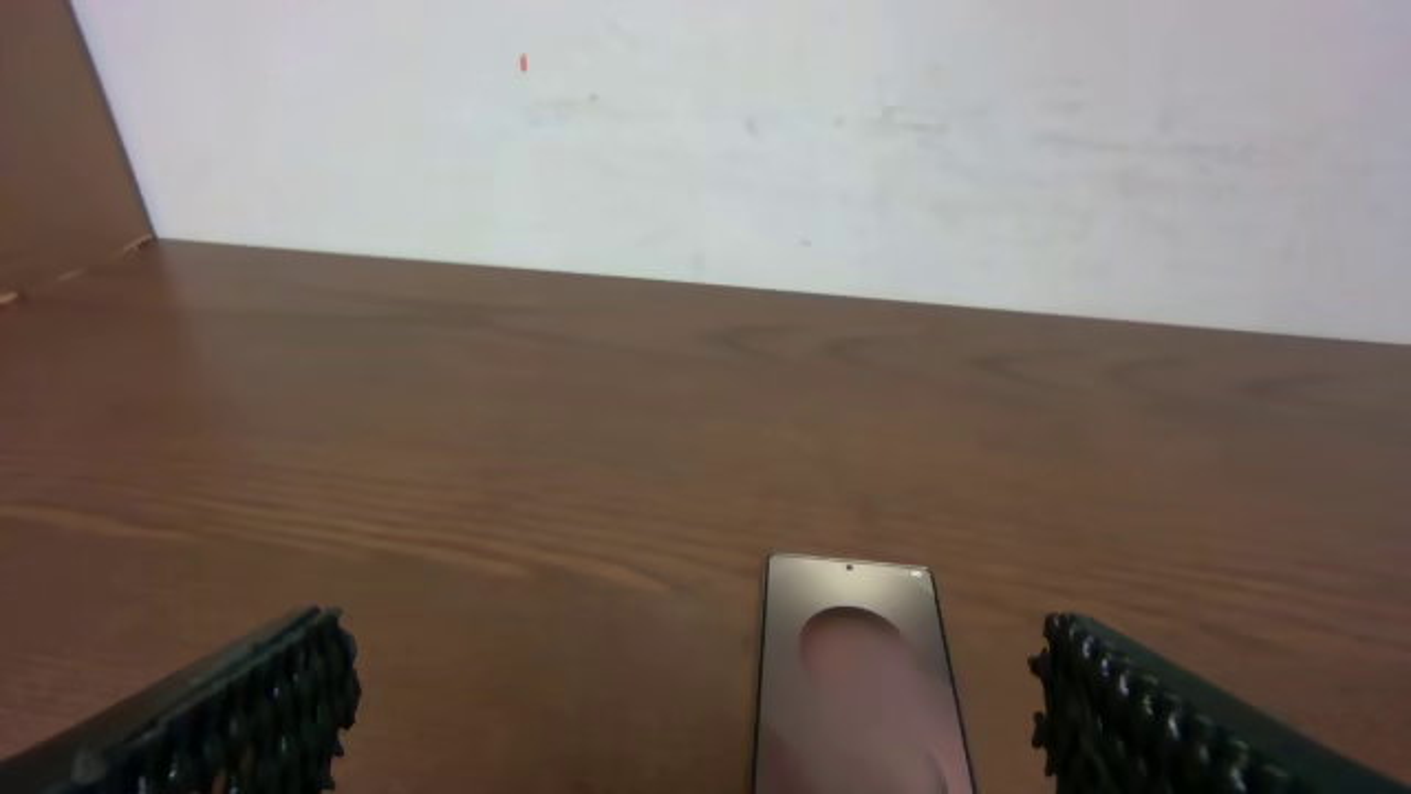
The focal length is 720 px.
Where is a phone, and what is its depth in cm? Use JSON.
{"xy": [860, 731], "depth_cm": 26.5}
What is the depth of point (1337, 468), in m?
0.443
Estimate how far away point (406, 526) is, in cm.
34.8
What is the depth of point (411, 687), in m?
0.274
